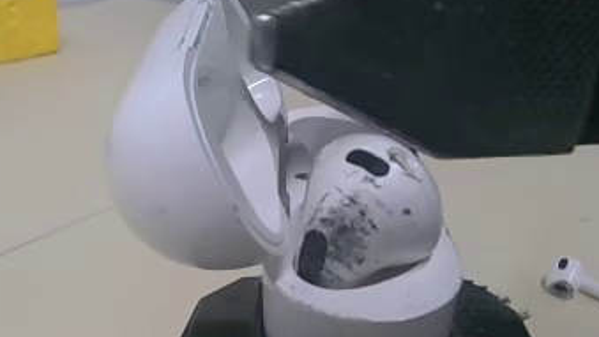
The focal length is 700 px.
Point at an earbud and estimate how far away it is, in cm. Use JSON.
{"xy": [371, 219], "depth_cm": 6.7}
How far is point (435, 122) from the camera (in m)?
0.082
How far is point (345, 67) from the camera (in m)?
0.074
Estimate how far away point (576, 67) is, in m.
0.093
